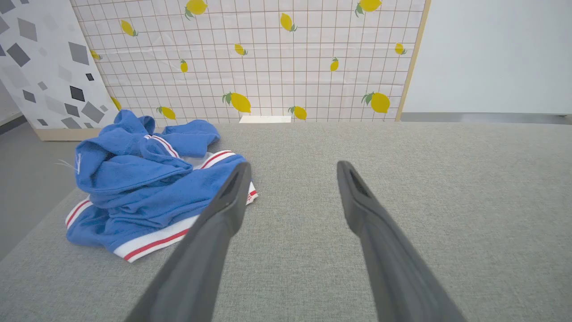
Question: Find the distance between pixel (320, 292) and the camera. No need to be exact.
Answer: 17 centimetres

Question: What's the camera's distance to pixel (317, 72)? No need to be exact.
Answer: 82 centimetres

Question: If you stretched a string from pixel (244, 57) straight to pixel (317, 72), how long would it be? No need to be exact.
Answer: 28 centimetres

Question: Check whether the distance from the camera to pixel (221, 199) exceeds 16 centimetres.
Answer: no

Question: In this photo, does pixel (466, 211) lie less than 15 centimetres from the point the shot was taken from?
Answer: no

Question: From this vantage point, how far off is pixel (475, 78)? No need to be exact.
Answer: 96 centimetres

